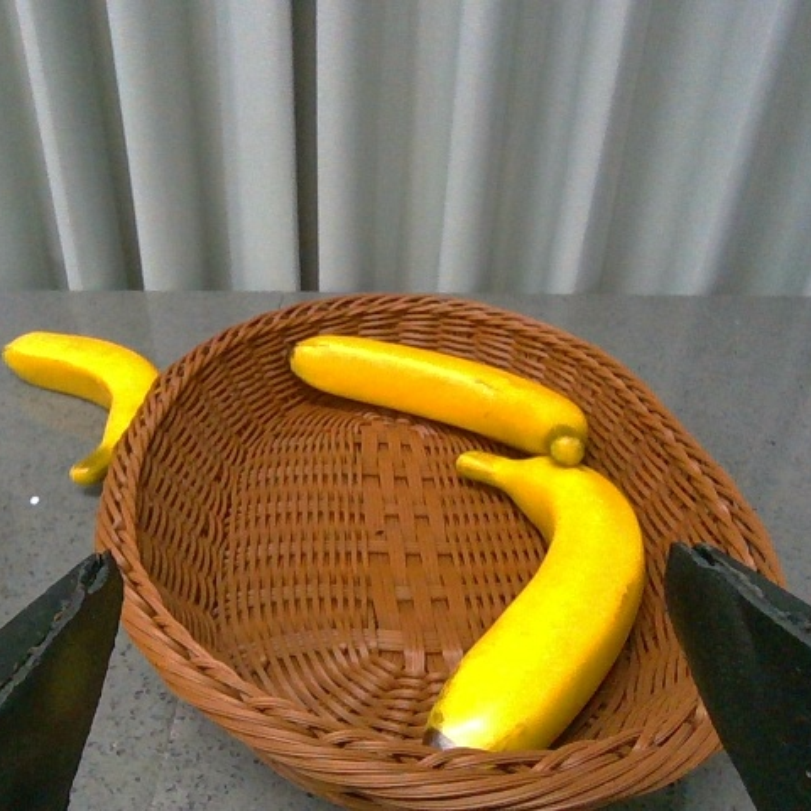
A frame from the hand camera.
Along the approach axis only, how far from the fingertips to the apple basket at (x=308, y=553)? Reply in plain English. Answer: The forward distance from the fingertips along the gripper's axis to the apple basket is 16.7 centimeters.
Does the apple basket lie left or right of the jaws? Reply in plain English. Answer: To center on the apple basket, the arm must translate left.
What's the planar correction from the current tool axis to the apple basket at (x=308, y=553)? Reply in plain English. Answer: To center the apple basket at (x=308, y=553) on the tool axis, the gripper moves 1.3 centimeters left and 14.7 centimeters down.
